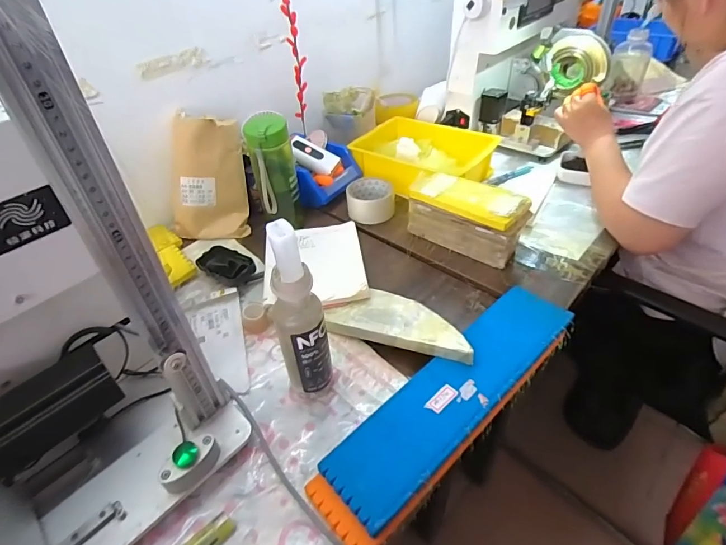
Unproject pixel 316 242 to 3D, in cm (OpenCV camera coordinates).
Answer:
(-7.6, -5.1, 67.2)

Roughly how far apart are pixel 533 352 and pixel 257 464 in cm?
33.2

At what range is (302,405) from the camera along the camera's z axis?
494 mm

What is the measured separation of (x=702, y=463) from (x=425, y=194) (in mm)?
592

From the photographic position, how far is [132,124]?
0.629 metres

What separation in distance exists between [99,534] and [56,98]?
0.377 metres

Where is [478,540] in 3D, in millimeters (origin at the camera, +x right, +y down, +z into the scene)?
(261, 614, 1034)

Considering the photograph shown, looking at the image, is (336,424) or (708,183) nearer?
(336,424)

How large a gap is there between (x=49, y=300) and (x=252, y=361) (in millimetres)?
243

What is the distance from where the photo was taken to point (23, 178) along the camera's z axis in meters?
0.328

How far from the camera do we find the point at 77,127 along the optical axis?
0.241m

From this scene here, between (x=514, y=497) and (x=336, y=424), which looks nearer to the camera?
(x=336, y=424)

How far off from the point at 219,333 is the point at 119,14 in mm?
466

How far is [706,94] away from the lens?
52.0cm

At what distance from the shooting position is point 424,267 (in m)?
0.651

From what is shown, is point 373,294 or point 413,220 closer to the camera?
point 373,294

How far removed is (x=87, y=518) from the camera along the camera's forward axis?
1.251ft

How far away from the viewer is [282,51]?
0.755 metres

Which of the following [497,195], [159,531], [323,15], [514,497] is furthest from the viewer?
[514,497]

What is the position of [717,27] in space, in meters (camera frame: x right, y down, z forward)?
(0.466, -0.326, 0.575)

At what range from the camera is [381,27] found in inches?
35.99

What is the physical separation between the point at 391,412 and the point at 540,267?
31.6 cm

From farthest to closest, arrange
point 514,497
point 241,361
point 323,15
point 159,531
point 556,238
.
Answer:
point 514,497, point 323,15, point 556,238, point 241,361, point 159,531
